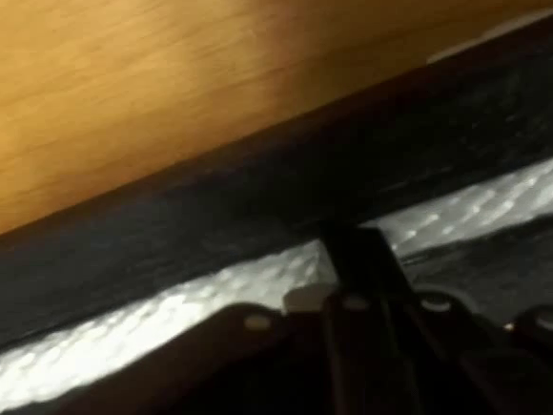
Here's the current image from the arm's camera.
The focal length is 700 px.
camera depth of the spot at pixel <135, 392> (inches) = 3.9
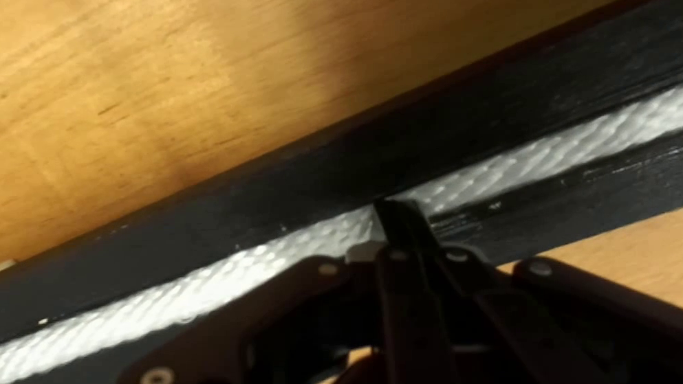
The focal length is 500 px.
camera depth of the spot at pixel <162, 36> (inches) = 8.0
